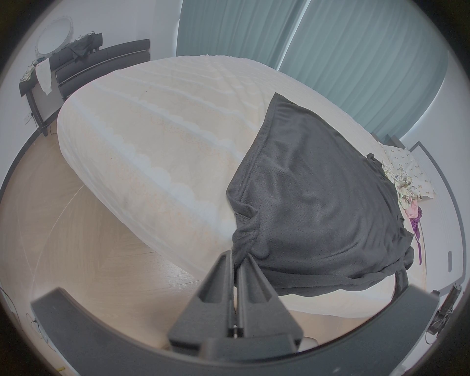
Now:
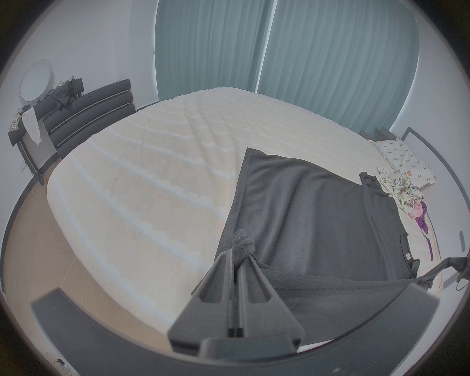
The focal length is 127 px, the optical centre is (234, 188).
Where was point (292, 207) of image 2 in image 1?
[311, 141]
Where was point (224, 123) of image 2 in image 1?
[249, 79]
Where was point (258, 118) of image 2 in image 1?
[280, 85]
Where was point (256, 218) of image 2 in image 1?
[282, 135]
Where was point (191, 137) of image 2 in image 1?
[220, 79]
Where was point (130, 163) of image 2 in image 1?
[160, 85]
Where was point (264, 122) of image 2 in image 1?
[286, 89]
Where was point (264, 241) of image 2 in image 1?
[290, 150]
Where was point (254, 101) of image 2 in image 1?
[276, 75]
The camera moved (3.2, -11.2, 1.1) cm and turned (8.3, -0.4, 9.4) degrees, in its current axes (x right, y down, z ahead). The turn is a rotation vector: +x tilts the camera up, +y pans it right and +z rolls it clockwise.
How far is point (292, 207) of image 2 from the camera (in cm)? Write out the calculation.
Same point in image 1: (311, 141)
Lens distortion: too large to triangulate
Estimated depth: about 20.6 cm
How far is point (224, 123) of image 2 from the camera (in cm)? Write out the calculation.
Same point in image 1: (249, 79)
Lens distortion: too large to triangulate
Estimated depth: about 39.8 cm
